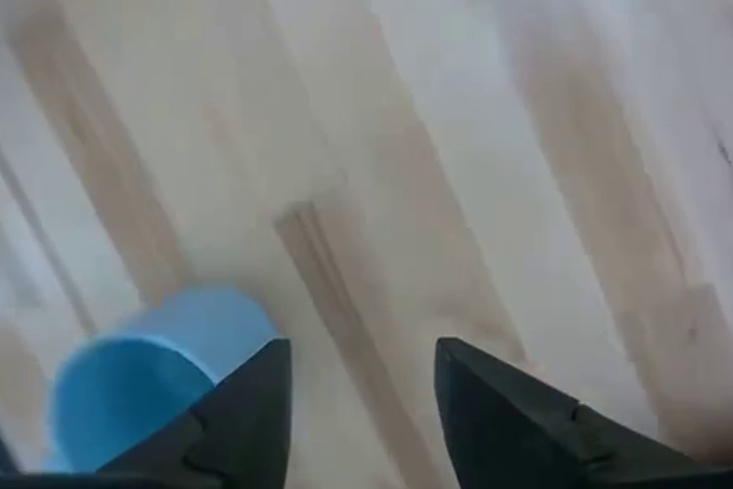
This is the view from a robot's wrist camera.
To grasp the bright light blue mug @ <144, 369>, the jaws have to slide left.
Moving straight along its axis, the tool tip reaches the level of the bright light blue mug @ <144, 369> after 14.2 cm.
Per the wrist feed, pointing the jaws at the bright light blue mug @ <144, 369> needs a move down.
